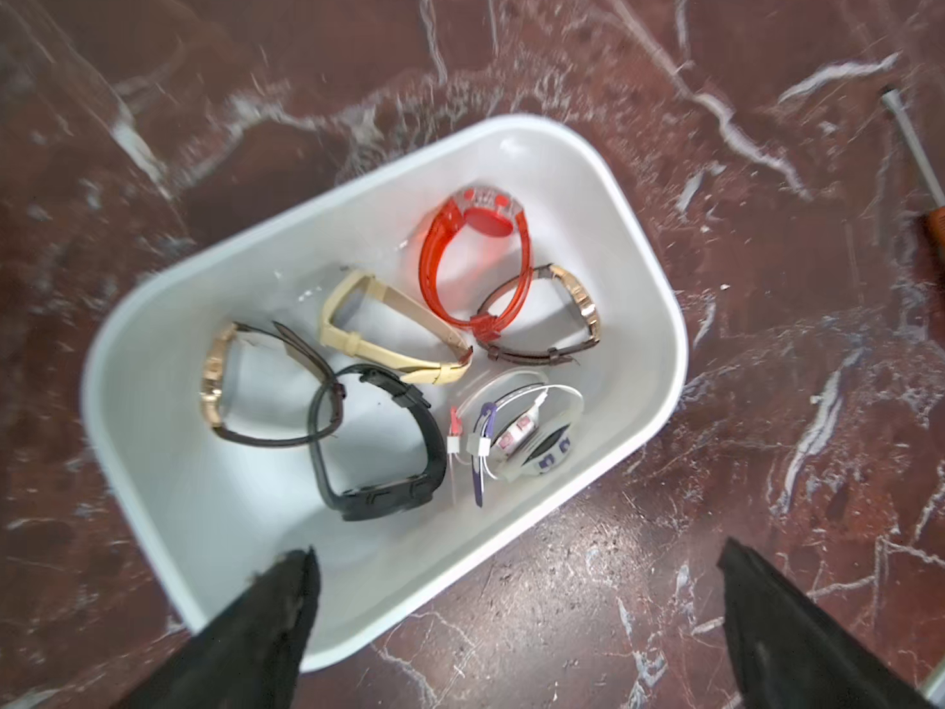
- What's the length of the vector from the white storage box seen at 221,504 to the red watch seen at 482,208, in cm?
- 18.6cm
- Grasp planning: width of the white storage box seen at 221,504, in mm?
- 163mm
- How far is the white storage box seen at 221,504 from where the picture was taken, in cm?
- 20.4cm
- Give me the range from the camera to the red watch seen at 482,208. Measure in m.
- 0.232m
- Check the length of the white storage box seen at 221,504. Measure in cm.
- 24.5cm
